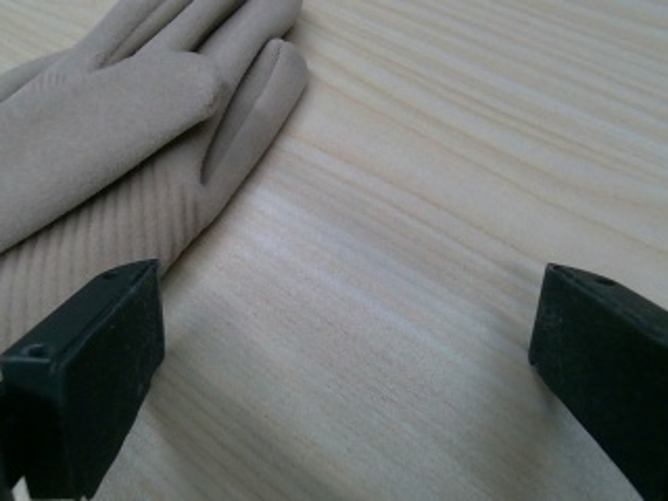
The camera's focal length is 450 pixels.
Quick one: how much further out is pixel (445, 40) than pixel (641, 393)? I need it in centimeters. 8.8 cm
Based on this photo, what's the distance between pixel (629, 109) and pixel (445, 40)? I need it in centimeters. 6.1 cm
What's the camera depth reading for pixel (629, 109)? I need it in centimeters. 14.6 cm
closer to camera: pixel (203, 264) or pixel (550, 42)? pixel (203, 264)
